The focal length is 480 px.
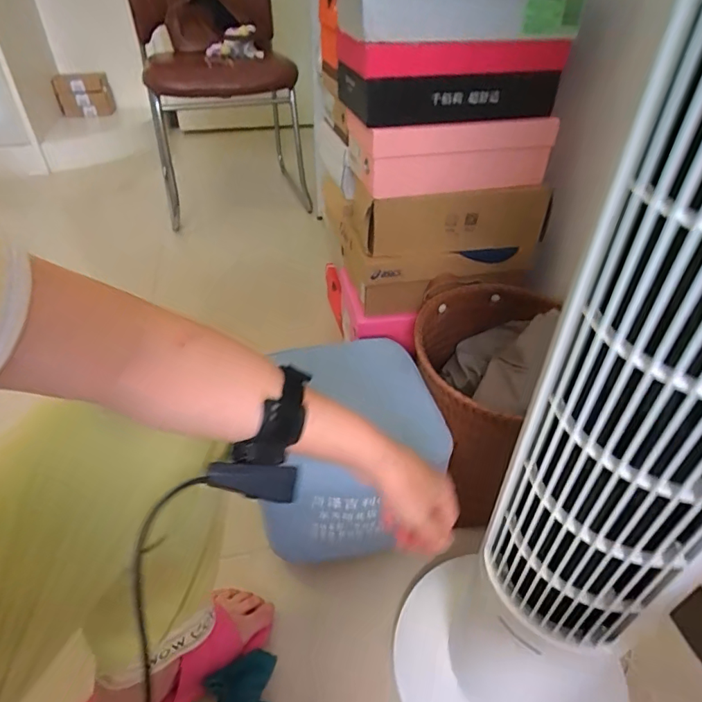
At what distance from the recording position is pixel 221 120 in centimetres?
257.5

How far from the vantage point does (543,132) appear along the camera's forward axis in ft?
2.46

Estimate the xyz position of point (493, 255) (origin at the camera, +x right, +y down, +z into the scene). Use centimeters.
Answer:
(24.8, -16.7, 84.8)

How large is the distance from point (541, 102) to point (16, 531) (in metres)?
0.84

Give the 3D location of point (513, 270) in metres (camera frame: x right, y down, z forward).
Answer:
(0.287, -0.142, 0.858)

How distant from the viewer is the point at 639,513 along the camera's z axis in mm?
280

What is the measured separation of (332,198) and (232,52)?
2.925 ft

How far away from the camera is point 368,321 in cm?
85.9

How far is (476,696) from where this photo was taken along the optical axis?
1.942 feet

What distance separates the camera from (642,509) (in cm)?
27.6

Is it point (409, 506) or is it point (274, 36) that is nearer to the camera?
point (409, 506)

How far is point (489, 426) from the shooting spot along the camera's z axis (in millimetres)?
634

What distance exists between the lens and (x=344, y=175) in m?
0.93

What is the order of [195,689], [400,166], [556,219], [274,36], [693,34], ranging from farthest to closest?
[274,36] → [556,219] → [400,166] → [195,689] → [693,34]

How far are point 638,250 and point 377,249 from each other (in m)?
0.60

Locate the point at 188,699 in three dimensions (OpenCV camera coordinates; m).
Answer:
(-0.192, 0.414, 0.571)

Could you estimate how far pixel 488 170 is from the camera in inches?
30.56

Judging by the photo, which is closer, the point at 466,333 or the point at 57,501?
the point at 57,501

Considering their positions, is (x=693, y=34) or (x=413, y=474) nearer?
(x=693, y=34)

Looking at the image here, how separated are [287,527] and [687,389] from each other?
0.52m

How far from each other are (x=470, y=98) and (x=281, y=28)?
1360 mm

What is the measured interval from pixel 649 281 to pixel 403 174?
23.26 inches

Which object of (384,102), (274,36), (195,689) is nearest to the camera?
(195,689)
